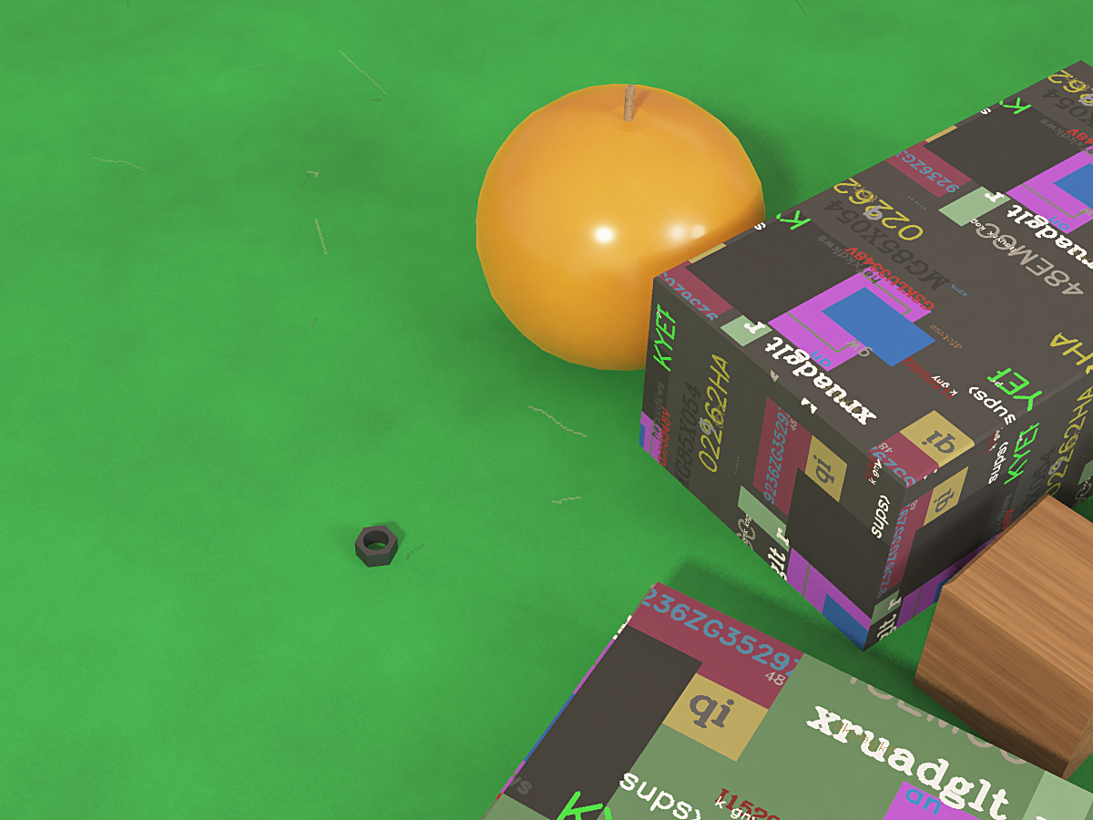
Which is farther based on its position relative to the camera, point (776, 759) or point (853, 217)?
point (853, 217)

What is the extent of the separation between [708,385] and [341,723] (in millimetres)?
123

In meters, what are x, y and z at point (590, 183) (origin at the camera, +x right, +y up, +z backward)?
(0.011, 0.059, -0.435)

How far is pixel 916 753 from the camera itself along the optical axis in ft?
1.207

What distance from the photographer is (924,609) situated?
0.427m

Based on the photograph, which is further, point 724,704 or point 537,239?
point 537,239

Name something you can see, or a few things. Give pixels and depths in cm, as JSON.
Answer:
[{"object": "nut", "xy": [372, 538], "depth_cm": 43.8}]

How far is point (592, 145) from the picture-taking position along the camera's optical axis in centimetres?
44.0

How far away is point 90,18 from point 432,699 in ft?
1.063

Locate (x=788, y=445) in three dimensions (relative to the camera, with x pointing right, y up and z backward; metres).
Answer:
(0.058, -0.009, -0.405)

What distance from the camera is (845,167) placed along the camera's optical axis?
0.556m

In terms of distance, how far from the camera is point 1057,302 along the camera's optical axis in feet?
1.368

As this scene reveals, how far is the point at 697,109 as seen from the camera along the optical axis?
459 millimetres

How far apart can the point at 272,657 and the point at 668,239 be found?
14.6cm

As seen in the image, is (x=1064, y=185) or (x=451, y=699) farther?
(x=1064, y=185)

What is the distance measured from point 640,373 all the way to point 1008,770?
0.549ft

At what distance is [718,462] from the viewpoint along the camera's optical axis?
17.12 inches

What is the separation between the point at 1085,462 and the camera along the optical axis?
1.433ft
